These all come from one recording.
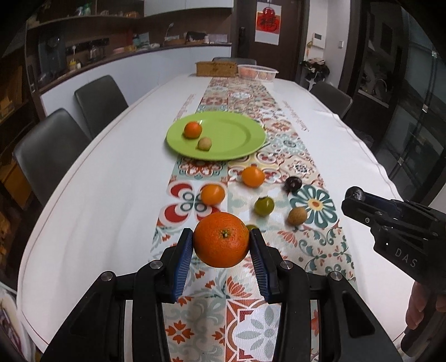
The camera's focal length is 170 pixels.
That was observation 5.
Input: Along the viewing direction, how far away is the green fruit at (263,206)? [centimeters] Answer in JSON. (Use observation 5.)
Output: {"value_cm": 22.9}
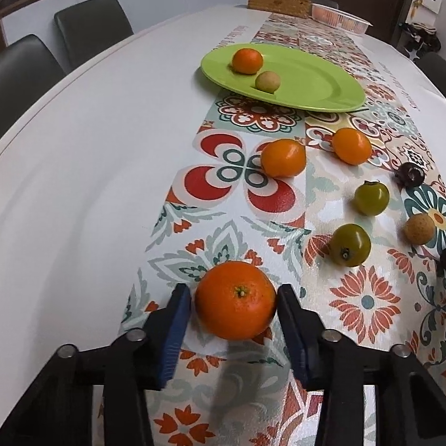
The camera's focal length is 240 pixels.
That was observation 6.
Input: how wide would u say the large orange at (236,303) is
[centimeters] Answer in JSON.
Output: {"value_cm": 3.9}
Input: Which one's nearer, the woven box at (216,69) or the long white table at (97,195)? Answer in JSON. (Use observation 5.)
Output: {"value": "long white table"}
